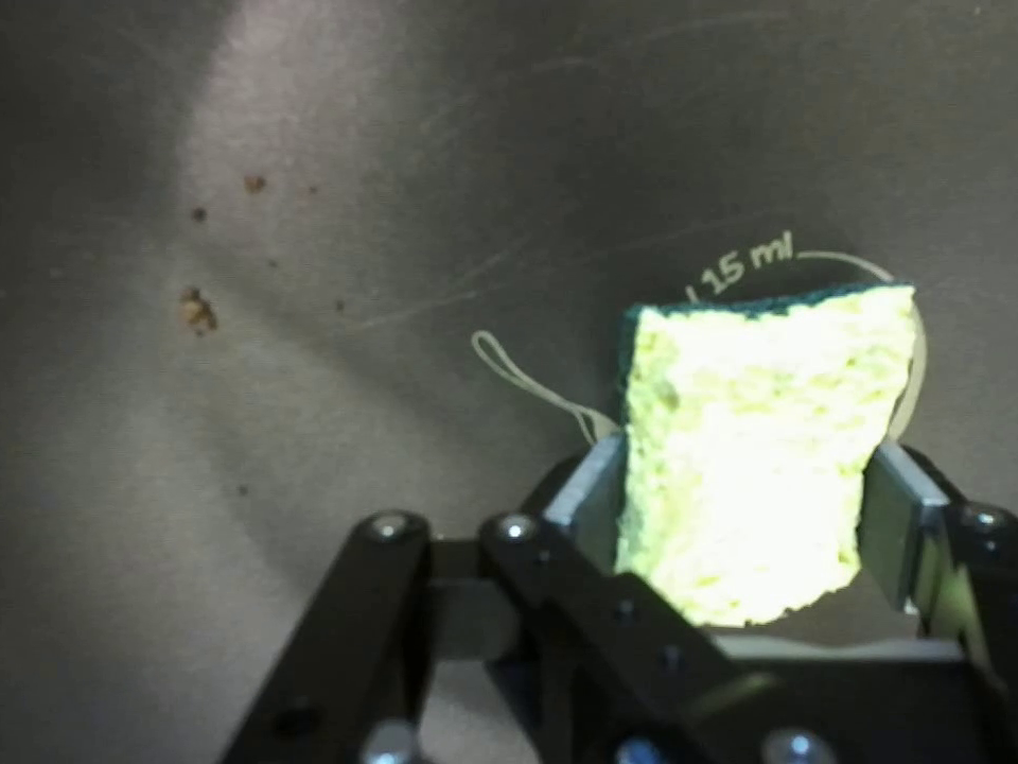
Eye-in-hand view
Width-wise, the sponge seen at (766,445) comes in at 1.8 inches.
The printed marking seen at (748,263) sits 5.8 inches from the camera.
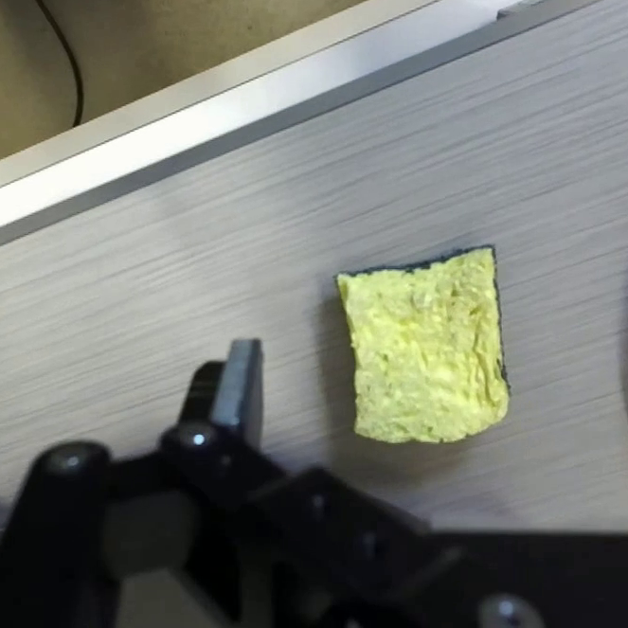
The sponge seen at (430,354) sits 9.3 inches from the camera.
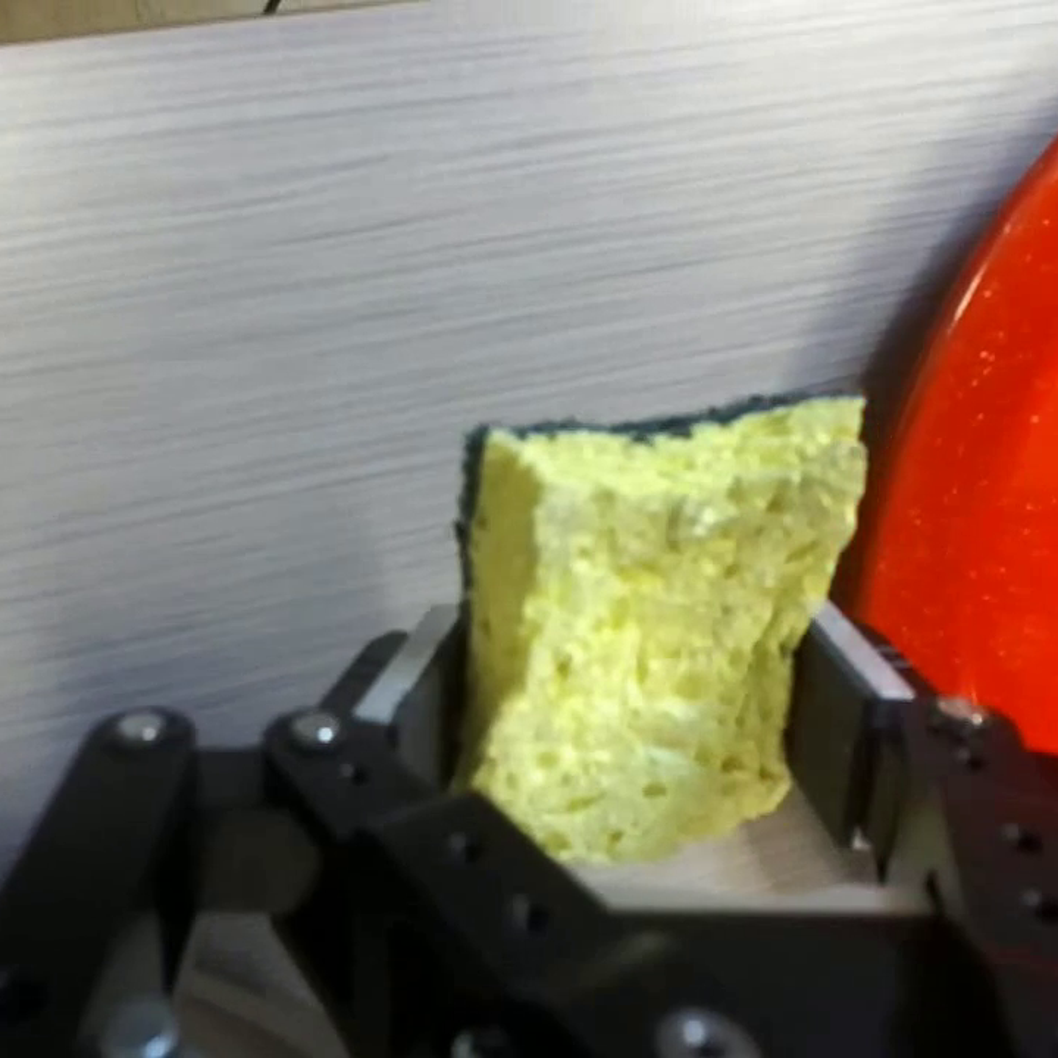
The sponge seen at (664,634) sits 5.5 inches from the camera.
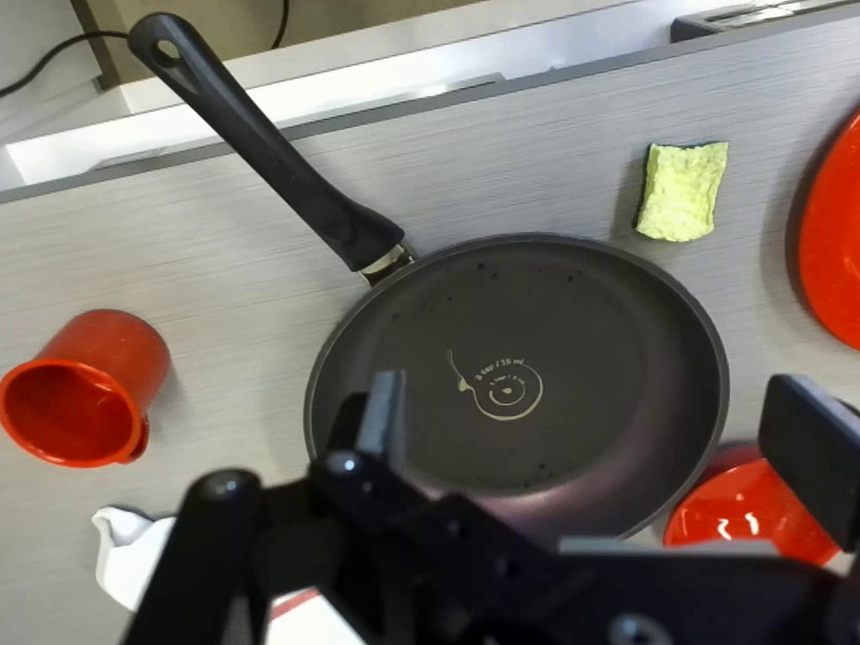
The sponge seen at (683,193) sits 17.5 inches from the camera.
